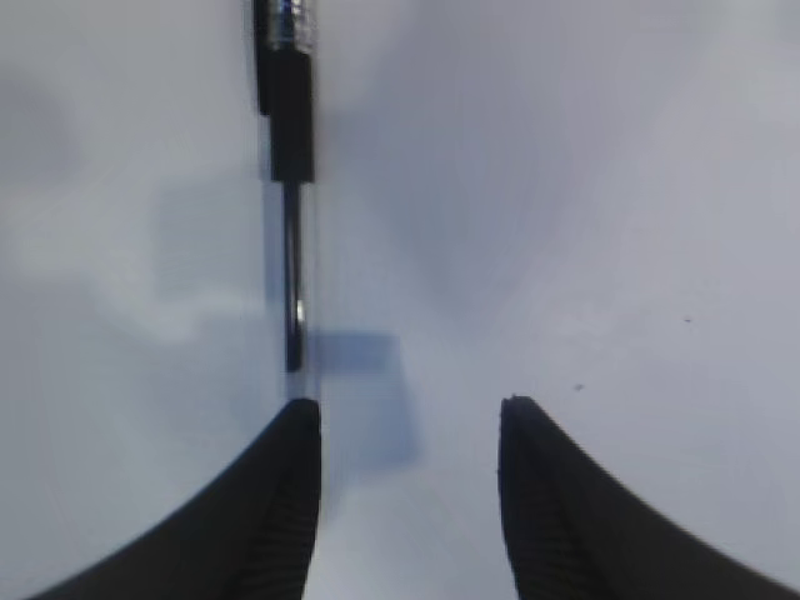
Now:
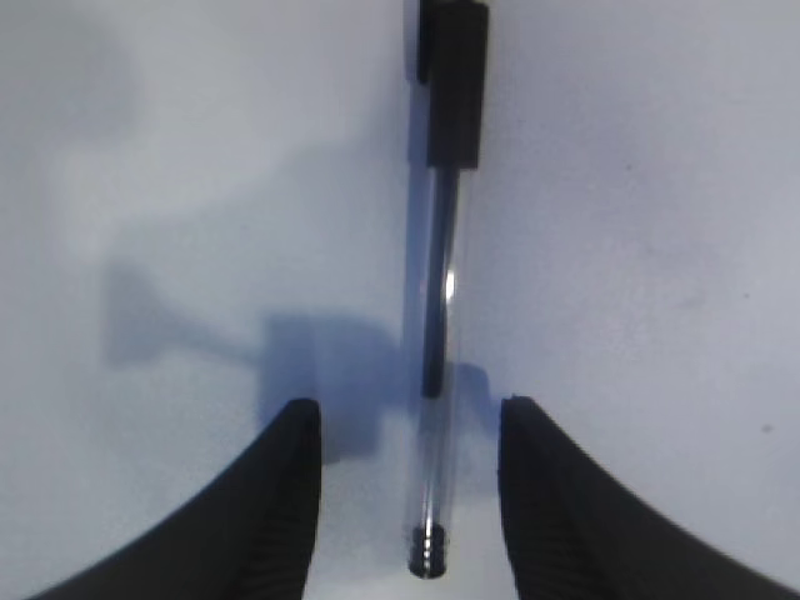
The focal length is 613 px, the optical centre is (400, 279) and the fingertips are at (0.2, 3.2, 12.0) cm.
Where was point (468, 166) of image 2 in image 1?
[306, 181]
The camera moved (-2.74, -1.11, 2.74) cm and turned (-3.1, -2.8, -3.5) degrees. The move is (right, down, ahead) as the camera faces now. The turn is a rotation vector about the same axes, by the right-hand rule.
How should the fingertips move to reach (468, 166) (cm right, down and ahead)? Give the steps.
In image 1: (306, 181)
Lens distortion: small
With the camera's turn undone = (306, 181) rotated by (3.1, 2.8, 3.5) degrees = (343, 143)
Shift in x = 343 − 468 = -125 px
Pixels from centre = 343 − 400 = -57 px
Depth = (focal length × move right − pixels from centre × move ahead) ÷ shift = (613 × (-2.74) − (-57) × 2.74) ÷ (-125) = (-1679.62 − (-156.18)) ÷ (-125) = -1523.44 ÷ (-125) = 12.2 cm
Right of the camera = (x − centre x) × depth ÷ focal length = (468 − 400) × 12.2 ÷ 613 = 1.4 cm
Down from the camera = (y − centre y) × depth ÷ focal length = (166 − 279) × 12.2 ÷ 613 = -2.2 cm
Offset = (right, down, depth) − fingertips = (1.4, -2.2, 12.2) − (0.2, 3.2, 12.0) = (1.2, -5.4, 0.2) cm
Would the fingertips close on that exact spot? no
